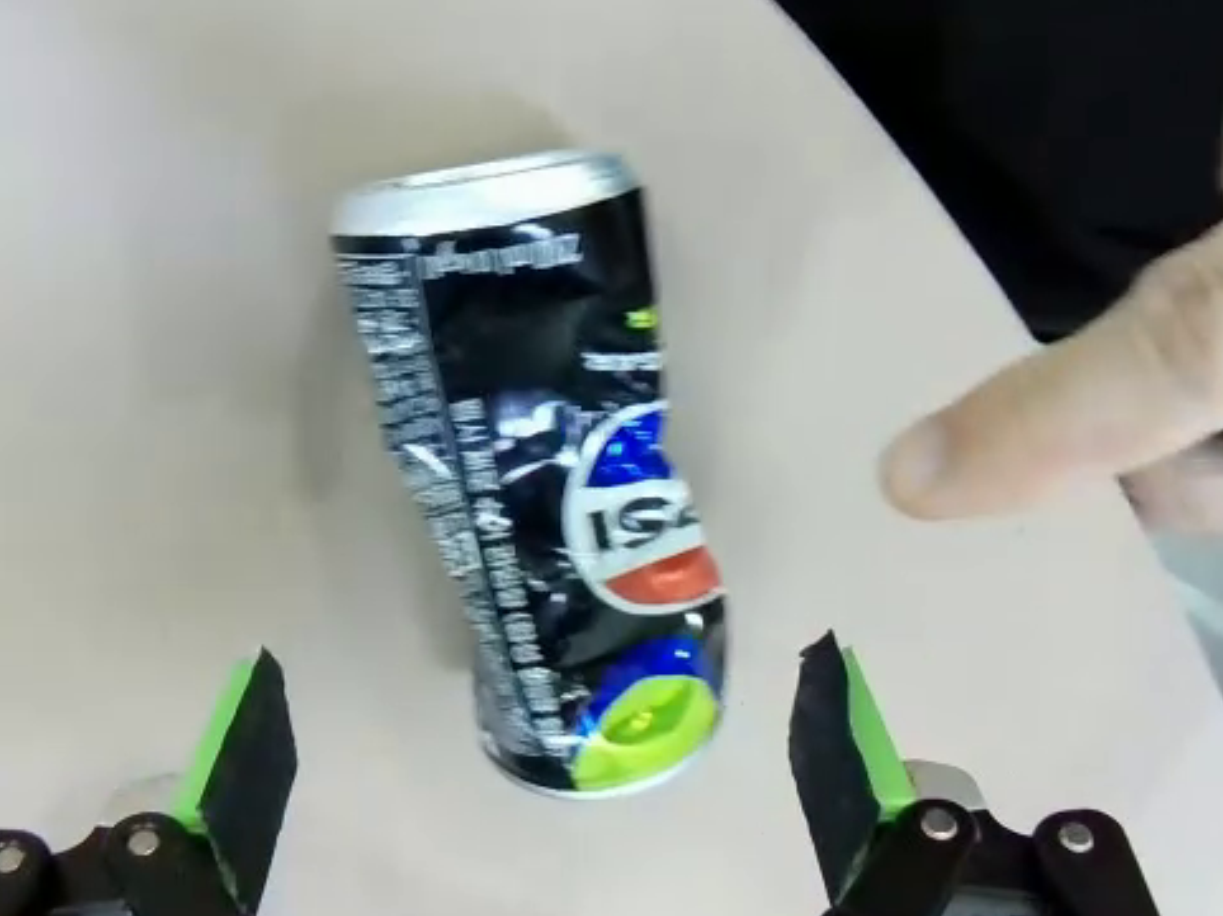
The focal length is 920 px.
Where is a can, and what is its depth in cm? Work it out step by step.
Position in the image: (544, 501)
Edge pixels: (416, 505), (665, 453)
Apparent span = √((665 - 416)² + (505 - 453)²) = 254 px
Physical span ≈ 4.1 cm
Distance = focal length × physical span / apparent span = 920 × 4.1 / 254 = 14.9 cm
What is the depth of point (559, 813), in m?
0.221
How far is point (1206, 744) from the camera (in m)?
0.334
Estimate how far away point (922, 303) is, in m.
0.207
